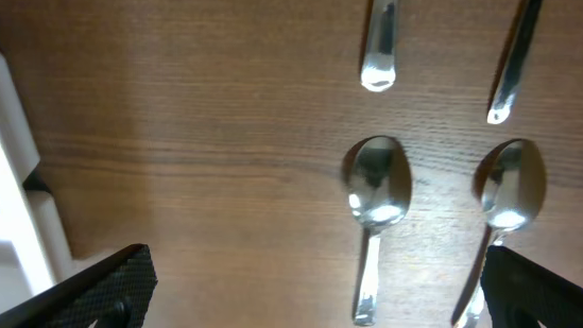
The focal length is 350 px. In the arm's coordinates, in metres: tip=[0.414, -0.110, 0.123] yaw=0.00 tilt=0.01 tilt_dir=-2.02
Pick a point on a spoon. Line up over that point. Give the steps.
Spoon: at (379, 180)
Going straight down, the gripper lands at: (316, 102)
Error right in the image ≈ 0.041 m
Error up in the image ≈ -0.052 m
Image right, in the arm's axes = (cos(yaw), sin(yaw)) = (cos(0.00), sin(0.00)) = (1.000, 0.000)
Image up, in the arm's axes = (-sin(yaw), cos(yaw)) = (0.000, 1.000)
Move = error right × image right + error up × image up = 0.041 × (1.000, 0.000) + (-0.052) × (0.000, 1.000) = (0.041, -0.052) m
Goal = tip + move = (0.414, -0.110) + (0.041, -0.052) = (0.455, -0.162) m
Length of the move = √(0.041² + (-0.052)²) = 0.066 m
Lined up before moving (within 0.02 m)? 0.066 ≥ 0.02, so no
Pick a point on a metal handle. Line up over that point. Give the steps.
Metal handle: at (377, 74)
Going straight down, the gripper lands at: (316, 102)
Error right in the image ≈ 0.035 m
Error up in the image ≈ 0.018 m
Image right, in the arm's axes = (cos(yaw), sin(yaw)) = (cos(0.00), sin(0.00)) = (1.000, 0.000)
Image up, in the arm's axes = (-sin(yaw), cos(yaw)) = (0.000, 1.000)
Move = error right × image right + error up × image up = 0.035 × (1.000, 0.000) + 0.018 × (0.000, 1.000) = (0.035, 0.018) m
Goal = tip + move = (0.414, -0.110) + (0.035, 0.018) = (0.449, -0.092) m
Length of the move = √(0.035² + 0.018²) = 0.039 m
Lined up before moving (within 0.02 m)? 0.039 ≥ 0.02, so no
